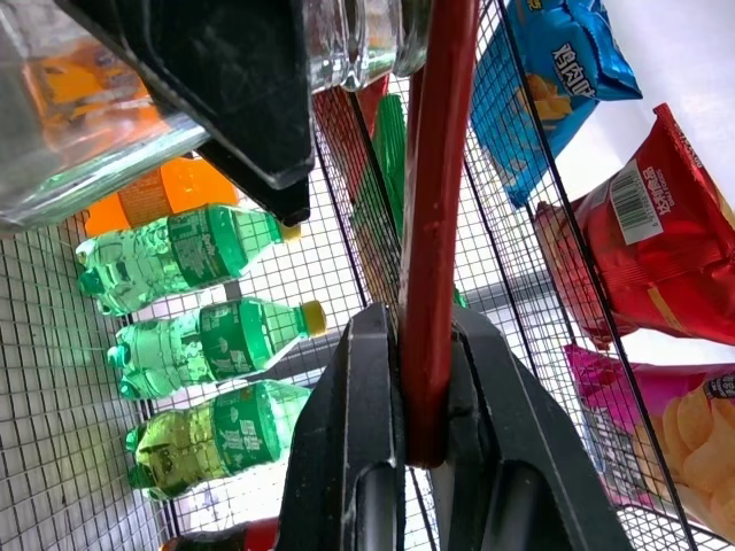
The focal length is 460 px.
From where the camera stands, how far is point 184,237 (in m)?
0.32

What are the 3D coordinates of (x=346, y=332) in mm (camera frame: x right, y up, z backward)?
(-3, -11, -81)

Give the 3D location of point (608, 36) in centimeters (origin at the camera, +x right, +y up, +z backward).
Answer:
(15.3, 14.6, -27.8)

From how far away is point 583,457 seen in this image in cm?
6.0

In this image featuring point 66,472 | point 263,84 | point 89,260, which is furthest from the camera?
point 89,260

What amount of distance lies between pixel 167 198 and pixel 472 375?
0.32 m

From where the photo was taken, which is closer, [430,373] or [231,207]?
[430,373]

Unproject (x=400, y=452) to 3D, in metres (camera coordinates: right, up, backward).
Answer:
(0.005, -0.024, -0.061)

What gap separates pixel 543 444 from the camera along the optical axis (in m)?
0.06

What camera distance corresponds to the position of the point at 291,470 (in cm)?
6.1

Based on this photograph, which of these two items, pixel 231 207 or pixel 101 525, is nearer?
pixel 101 525

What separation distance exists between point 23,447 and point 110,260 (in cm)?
14.0

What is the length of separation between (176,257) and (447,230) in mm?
284

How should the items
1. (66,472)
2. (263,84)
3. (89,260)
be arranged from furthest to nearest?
1. (89,260)
2. (66,472)
3. (263,84)

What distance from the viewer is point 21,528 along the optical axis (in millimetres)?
192

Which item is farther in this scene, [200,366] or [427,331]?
[200,366]

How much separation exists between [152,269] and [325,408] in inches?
11.10

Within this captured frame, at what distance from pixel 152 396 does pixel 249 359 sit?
75 millimetres

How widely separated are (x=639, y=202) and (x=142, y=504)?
0.38 meters

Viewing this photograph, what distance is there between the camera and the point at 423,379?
0.07 meters

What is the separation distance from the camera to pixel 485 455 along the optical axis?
0.199 feet

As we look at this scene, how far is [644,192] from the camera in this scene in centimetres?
25.5

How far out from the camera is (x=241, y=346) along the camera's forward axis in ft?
1.06
